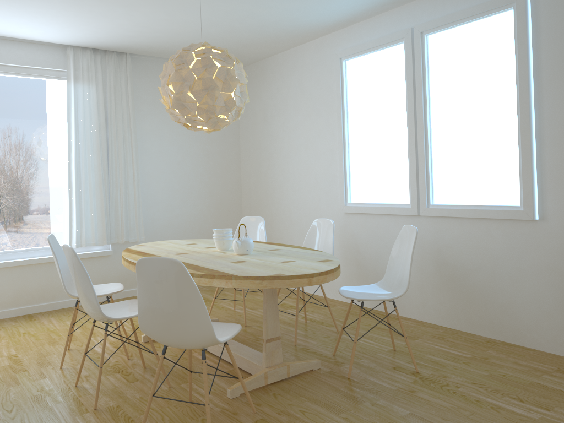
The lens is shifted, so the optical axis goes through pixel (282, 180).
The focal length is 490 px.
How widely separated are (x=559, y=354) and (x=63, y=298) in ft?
14.6

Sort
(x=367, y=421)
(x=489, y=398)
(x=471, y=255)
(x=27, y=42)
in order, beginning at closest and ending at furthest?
(x=367, y=421), (x=489, y=398), (x=471, y=255), (x=27, y=42)

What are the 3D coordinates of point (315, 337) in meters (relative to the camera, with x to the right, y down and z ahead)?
(0.26, 1.22, 3.80)

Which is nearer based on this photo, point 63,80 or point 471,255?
point 471,255

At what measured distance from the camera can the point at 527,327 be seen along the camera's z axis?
341cm

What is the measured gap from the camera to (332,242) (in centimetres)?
392

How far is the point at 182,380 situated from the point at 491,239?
7.83 ft

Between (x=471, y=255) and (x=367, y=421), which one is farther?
(x=471, y=255)

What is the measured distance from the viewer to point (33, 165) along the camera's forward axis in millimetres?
4960

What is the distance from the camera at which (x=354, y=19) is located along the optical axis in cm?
453

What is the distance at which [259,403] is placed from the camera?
269 cm

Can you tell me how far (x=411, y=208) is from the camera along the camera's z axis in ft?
13.5

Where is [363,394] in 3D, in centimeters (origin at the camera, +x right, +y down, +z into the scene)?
(46, 121, 276)

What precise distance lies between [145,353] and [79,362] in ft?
1.48

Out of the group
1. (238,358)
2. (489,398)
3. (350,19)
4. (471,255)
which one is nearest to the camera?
(489,398)

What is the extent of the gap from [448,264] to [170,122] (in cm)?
351

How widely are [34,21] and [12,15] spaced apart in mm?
201

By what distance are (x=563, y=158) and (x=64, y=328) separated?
13.7ft

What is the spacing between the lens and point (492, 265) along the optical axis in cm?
361

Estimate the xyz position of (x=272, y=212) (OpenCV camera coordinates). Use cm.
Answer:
(-11, 38, 581)

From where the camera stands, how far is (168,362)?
3373 mm

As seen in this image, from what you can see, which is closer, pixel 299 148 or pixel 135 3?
pixel 135 3

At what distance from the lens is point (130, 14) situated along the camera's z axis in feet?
13.8
